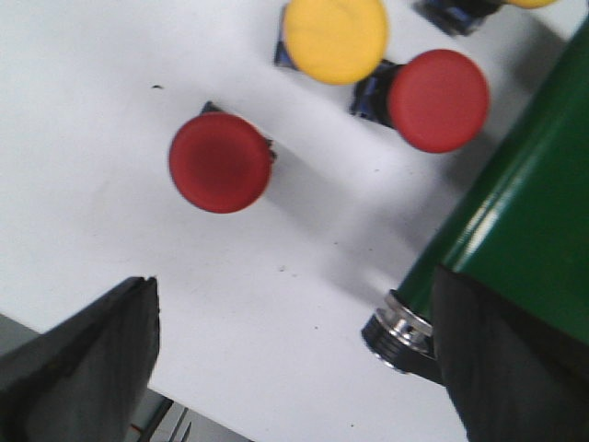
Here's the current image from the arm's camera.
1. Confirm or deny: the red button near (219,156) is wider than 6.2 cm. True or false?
False.
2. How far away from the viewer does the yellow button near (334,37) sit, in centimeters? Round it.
16 cm.
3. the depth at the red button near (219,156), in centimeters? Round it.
17 cm.
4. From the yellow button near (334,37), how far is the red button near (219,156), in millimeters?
59 mm.
